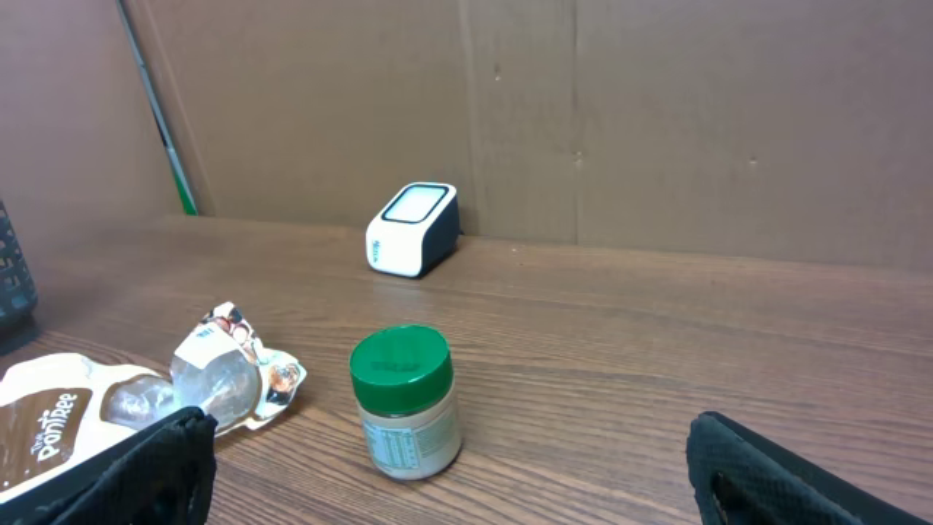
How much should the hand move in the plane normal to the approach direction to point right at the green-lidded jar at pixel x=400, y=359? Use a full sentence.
To line the gripper up with the green-lidded jar at pixel x=400, y=359 in its own frame, it should move 4.1 centimetres left and 11.3 centimetres down.
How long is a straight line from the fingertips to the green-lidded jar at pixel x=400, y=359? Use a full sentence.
The green-lidded jar at pixel x=400, y=359 sits 21.6 centimetres from the gripper's fingertips.
